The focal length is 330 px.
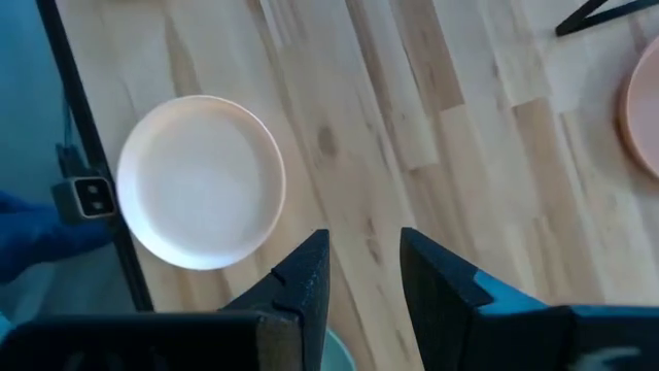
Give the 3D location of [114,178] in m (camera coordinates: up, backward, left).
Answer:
(0.009, -0.383, 0.255)

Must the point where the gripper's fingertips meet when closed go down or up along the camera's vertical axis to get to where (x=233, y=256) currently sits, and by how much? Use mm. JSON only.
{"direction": "down", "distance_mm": 57}

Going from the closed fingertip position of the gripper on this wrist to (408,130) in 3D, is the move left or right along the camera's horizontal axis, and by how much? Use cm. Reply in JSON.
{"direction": "right", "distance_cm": 6.8}

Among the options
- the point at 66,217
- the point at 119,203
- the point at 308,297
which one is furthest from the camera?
the point at 119,203

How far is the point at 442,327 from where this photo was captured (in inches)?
2.90

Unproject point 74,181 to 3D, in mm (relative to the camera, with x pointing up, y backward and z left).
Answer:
(5, -336, 266)

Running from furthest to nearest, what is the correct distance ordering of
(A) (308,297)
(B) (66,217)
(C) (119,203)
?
1. (C) (119,203)
2. (B) (66,217)
3. (A) (308,297)

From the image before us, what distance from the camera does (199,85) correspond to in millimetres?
375

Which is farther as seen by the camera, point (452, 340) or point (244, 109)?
point (244, 109)

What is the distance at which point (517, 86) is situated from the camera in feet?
1.148

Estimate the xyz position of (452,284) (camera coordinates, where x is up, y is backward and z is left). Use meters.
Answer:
(-0.020, -0.068, -0.024)

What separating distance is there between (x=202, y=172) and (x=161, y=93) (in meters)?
0.103

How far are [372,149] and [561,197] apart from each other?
8.12 inches

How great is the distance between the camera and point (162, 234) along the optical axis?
1.238ft

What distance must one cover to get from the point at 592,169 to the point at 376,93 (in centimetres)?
24.1

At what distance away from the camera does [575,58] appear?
34.5 cm

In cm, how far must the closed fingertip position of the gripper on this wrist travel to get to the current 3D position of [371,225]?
25.9

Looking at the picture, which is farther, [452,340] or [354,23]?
[354,23]

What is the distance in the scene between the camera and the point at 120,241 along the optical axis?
1.257 feet

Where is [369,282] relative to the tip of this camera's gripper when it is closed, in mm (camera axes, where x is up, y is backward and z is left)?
(-88, -259, -27)

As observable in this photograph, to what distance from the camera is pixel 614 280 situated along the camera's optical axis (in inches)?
13.73

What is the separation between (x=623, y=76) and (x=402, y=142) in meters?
0.236

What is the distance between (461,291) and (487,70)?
1.141ft

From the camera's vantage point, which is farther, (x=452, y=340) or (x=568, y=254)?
(x=568, y=254)

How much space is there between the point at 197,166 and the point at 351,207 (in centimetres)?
18.0

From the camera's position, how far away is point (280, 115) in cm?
36.9

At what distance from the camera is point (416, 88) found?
0.358 metres
